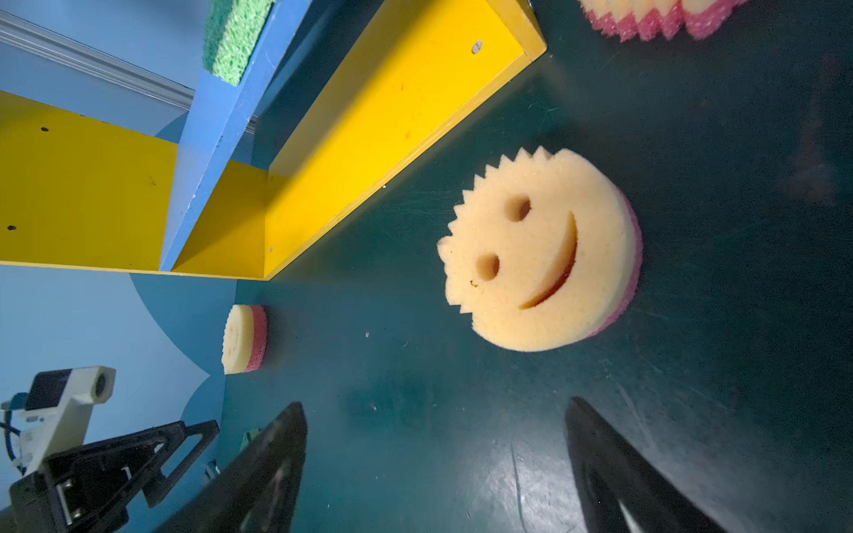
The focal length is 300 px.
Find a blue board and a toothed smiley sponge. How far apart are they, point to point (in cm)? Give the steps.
Blue board: at (217, 143), depth ≈ 22.9 cm
Toothed smiley sponge: at (540, 254), depth ≈ 15.0 cm
Gap across the image ≈ 23.1 cm
Depth gap = 22.9 - 15.0 = 7.9 cm
Total distance = √(gap across the image² + depth gap²) = √(23.1² + 7.9²) = 24.4 cm
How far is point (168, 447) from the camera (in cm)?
28.8
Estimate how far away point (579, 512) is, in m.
0.156
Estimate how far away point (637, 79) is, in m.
0.165
